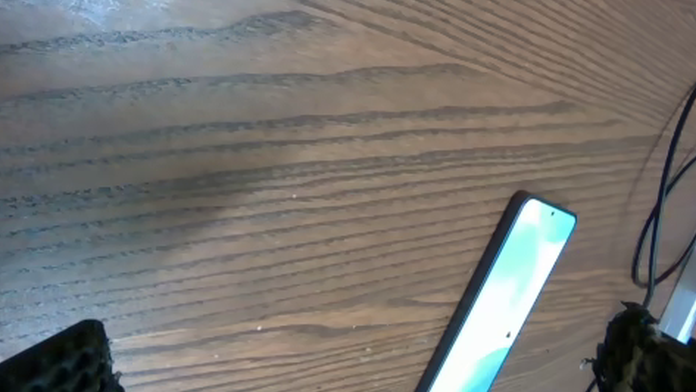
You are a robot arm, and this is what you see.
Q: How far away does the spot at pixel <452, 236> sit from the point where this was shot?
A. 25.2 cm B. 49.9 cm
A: A
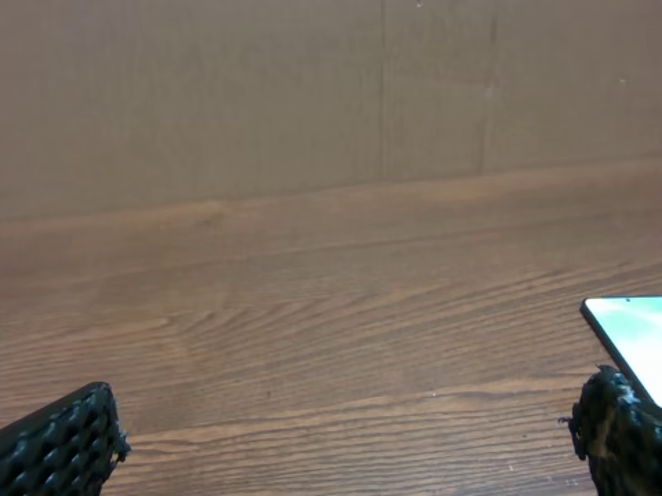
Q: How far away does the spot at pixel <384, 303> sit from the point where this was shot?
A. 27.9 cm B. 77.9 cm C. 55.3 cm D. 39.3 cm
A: D
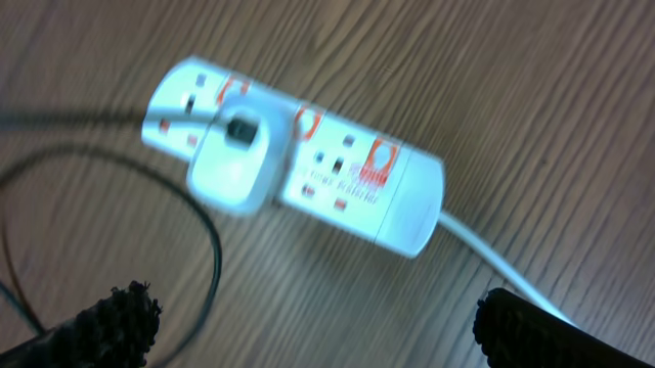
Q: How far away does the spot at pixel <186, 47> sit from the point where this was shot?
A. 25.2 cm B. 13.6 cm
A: A
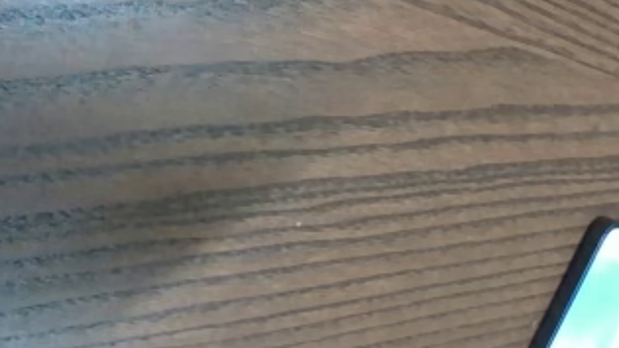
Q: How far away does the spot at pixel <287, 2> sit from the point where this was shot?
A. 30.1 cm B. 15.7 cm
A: B
